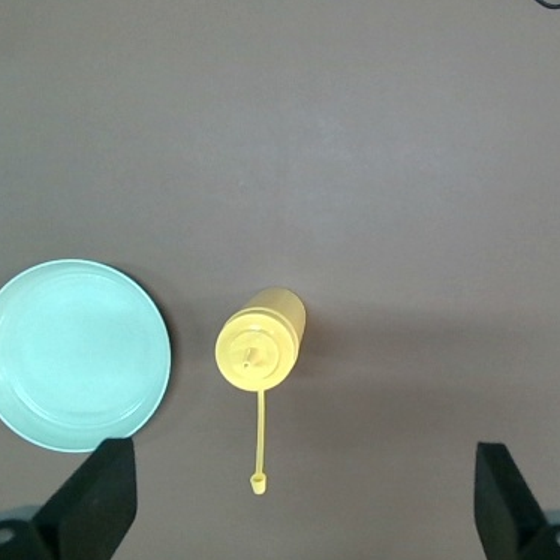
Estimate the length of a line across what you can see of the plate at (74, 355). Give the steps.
Real size ~ 19.7 cm
Edge pixels: (73, 259), (73, 451)
Size in pixels = 451 - 259 = 192 px
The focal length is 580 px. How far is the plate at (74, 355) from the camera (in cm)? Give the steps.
Distance = focal length * real size / size in pixels = 580 * 19.7 / 192 = 59.5 cm
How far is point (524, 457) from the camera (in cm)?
61.4
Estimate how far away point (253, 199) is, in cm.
60.4
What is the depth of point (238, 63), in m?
0.599
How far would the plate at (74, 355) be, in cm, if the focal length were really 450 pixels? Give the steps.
Distance = focal length * real size / size in pixels = 450 * 19.7 / 192 = 46.2 cm
